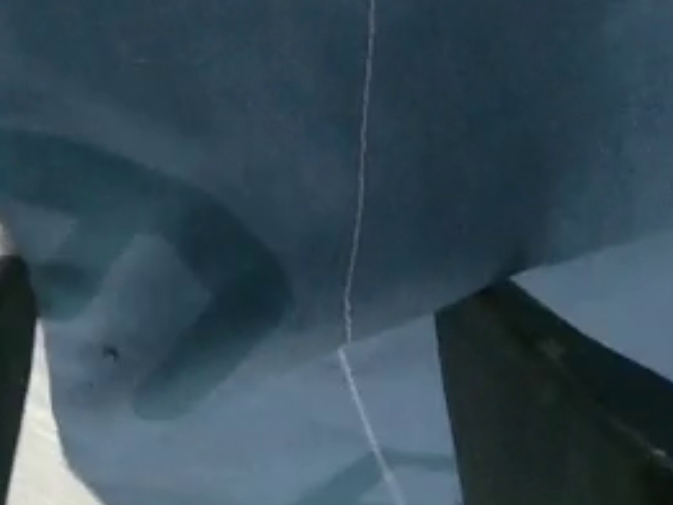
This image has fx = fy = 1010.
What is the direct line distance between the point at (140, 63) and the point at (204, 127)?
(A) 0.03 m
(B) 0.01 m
B
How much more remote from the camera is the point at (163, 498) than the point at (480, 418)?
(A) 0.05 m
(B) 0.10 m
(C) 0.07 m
A
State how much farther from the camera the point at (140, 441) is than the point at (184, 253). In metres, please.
0.03 m
